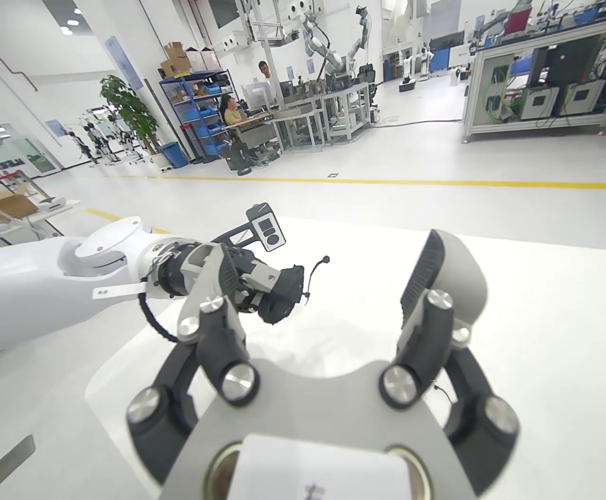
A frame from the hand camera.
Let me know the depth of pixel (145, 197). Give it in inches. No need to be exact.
145 in
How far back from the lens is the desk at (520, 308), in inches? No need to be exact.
13 in
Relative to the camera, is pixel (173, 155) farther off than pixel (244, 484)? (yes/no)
yes
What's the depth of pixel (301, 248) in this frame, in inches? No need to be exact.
23 in
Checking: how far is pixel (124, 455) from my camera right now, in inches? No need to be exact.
11 in
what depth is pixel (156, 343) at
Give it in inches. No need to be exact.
17 in
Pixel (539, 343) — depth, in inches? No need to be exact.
12 in
